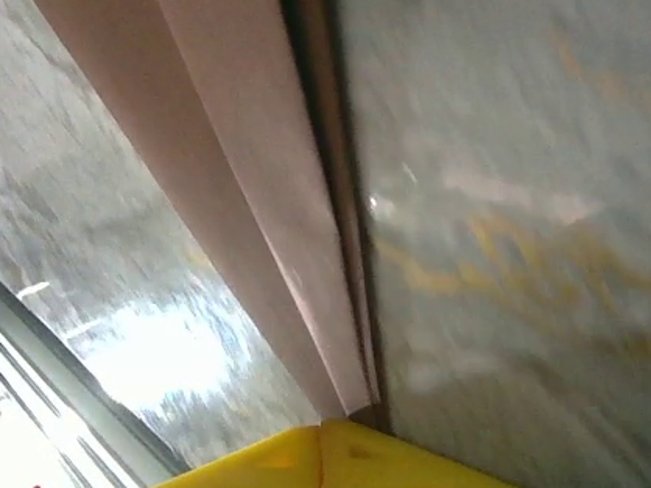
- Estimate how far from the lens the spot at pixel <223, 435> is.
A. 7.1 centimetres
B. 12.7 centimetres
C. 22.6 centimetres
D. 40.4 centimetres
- B
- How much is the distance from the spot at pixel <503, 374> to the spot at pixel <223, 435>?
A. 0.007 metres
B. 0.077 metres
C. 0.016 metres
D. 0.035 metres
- B
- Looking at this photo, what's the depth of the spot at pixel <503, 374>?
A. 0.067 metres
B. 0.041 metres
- A
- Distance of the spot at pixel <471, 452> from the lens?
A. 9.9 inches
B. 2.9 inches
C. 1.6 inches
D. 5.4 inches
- B
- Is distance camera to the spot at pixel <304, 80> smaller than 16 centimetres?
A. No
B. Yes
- B
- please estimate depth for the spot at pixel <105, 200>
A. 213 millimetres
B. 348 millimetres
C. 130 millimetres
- C
